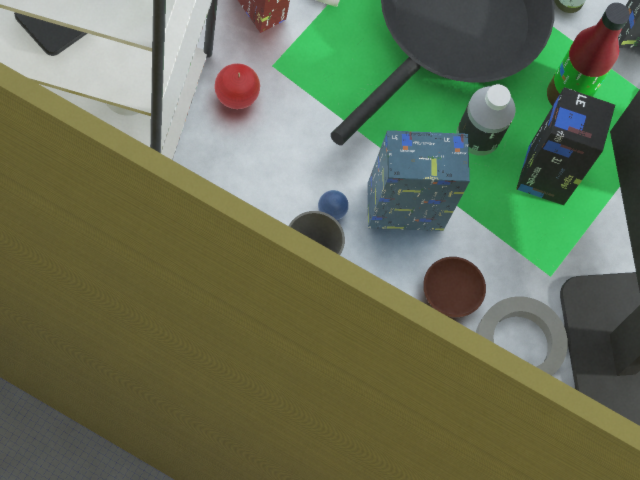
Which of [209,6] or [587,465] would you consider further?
[209,6]

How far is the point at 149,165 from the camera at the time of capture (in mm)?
1373

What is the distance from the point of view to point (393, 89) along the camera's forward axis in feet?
6.565

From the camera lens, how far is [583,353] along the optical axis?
1.949m

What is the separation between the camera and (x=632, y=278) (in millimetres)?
1993

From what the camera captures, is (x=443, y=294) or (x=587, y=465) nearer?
(x=587, y=465)

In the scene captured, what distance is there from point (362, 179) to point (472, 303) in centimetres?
22.0

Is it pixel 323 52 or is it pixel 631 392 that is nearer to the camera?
pixel 631 392

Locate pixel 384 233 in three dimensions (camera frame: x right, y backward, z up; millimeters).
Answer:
(84, -1986, 8)

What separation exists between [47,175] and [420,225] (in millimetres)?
603

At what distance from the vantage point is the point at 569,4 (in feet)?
6.923

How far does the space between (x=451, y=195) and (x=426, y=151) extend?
71mm

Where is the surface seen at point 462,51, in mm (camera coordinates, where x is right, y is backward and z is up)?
(195, -2086, 258)

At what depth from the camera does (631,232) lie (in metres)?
1.934

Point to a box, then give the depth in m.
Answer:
(565,146), 1.876 m

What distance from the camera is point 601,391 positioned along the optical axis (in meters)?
1.934

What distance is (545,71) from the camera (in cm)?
209.5

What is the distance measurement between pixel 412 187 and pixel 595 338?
0.325 m
